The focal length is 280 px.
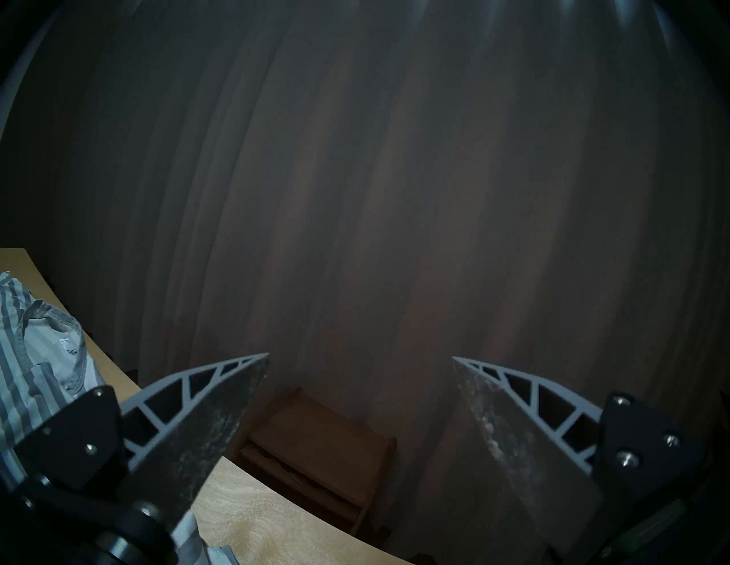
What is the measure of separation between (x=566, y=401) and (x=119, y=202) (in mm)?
1646

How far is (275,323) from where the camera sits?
3.010 feet

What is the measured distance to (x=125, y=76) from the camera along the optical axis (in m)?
1.142

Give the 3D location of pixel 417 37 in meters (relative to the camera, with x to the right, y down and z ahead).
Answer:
(0.170, -0.735, 0.729)

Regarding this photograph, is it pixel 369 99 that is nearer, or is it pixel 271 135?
pixel 369 99

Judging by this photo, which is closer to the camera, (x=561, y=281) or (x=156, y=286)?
(x=561, y=281)

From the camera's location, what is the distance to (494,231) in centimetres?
68.2

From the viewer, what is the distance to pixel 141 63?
3.598 feet

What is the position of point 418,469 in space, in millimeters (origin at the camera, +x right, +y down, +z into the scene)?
(177, 583, 800)

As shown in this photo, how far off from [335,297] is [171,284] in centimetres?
67.2

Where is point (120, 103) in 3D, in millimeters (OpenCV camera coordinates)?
(-1258, -931, 1144)

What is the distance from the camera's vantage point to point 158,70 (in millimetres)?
1044

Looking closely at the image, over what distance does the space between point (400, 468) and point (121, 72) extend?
7.676 ft

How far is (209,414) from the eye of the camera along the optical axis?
73 mm

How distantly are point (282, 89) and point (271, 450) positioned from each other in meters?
1.122

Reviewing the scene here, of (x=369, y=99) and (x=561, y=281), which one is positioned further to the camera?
(x=369, y=99)

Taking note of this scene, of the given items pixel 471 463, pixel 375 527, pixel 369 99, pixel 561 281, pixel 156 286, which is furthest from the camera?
pixel 156 286

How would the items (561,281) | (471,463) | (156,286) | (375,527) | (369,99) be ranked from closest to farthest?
1. (561,281)
2. (471,463)
3. (369,99)
4. (375,527)
5. (156,286)

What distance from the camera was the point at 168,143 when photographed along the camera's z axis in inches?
39.86

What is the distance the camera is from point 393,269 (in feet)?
2.613

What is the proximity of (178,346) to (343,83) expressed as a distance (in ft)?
3.670

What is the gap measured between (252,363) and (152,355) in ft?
4.484

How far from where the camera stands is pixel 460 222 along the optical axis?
0.717 metres
